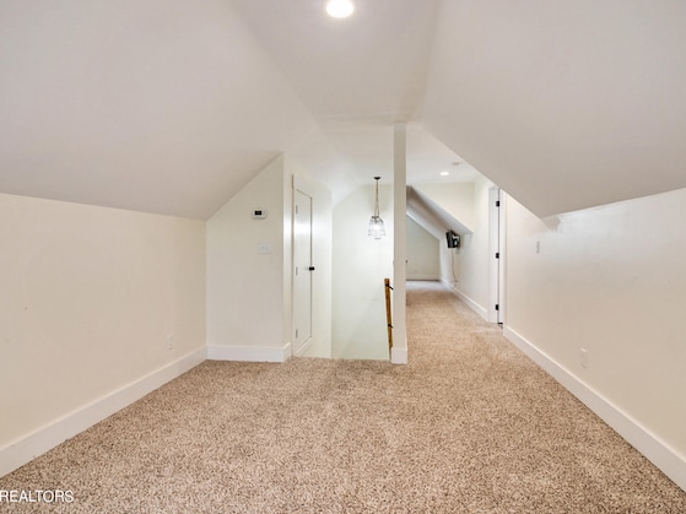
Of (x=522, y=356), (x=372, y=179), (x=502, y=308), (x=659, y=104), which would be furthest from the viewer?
(x=372, y=179)

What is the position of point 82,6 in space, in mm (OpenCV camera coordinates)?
(-935, -904, 1206)

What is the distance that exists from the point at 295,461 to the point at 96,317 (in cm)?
155

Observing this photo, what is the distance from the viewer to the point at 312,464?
1.66 metres

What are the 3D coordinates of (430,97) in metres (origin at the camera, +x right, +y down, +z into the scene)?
(0.70, -1.26, 2.52)

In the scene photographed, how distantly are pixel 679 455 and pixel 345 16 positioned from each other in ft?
8.94

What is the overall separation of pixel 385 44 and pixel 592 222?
1.85 metres

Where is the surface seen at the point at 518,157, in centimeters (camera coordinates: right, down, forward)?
(124, -70, 221)

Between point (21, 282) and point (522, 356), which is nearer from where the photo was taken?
point (21, 282)

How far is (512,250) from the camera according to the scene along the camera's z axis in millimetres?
3751

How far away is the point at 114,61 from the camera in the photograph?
4.68 feet

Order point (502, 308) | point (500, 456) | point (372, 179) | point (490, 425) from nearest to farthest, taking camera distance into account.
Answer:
point (500, 456) → point (490, 425) → point (502, 308) → point (372, 179)

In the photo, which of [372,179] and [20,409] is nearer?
[20,409]

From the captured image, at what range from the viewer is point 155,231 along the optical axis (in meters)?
2.58

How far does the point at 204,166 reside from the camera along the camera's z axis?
8.20 ft

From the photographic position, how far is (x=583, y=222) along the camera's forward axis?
231cm

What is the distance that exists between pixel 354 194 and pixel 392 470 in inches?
208

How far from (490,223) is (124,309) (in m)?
4.59

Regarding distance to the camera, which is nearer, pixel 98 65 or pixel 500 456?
pixel 98 65

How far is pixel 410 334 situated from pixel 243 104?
10.5 feet

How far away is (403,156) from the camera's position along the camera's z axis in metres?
3.06

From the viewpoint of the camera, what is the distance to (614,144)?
1.42 meters

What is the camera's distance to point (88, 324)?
207 cm
